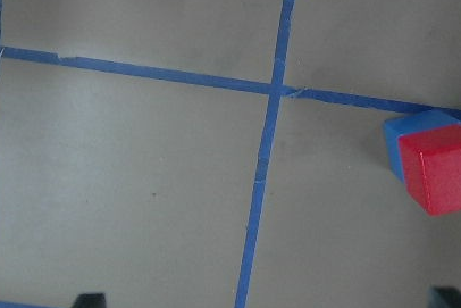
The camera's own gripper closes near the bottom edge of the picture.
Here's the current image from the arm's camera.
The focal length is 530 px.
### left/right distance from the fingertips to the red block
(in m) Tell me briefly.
0.143 m to the right or so.

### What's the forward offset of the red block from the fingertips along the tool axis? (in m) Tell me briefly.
Approximately 0.215 m.

